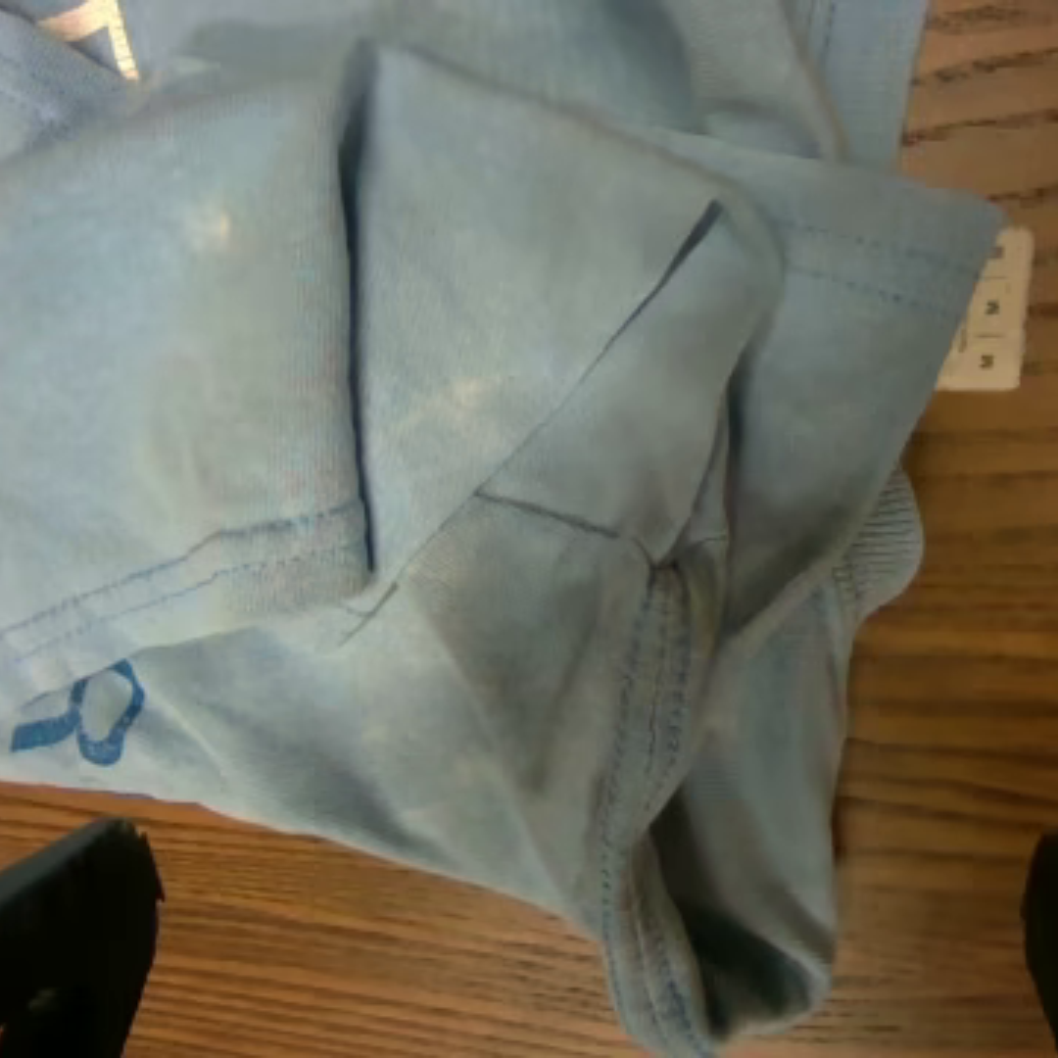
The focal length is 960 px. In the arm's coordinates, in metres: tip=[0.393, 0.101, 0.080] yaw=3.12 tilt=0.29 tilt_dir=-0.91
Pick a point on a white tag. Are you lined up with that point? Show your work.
White tag: pixel (991, 336)
Where the gripper would land: (641, 715)
Offset right in the image ≈ 0.051 m
Offset up in the image ≈ 0.052 m
Image right, in the arm's axes = (cos(yaw), sin(yaw)) = (cos(3.12), sin(3.12)) = (-1.000, 0.022)
Image up, in the arm's axes = (-sin(yaw), cos(yaw)) = (-0.022, -1.000)
Move = offset right * image right + offset up * image up = 0.051 * (-1.000, 0.022) + 0.052 * (-0.022, -1.000) = (-0.052, -0.051) m
New position = tip + move = (0.393, 0.101) + (-0.052, -0.051) = (0.341, 0.050) m
Length of the move = sqrt((-0.052)^2 + (-0.051)^2) = 0.073 m
Lined up (within 0.02 m)? 0.073 >= 0.02, so no
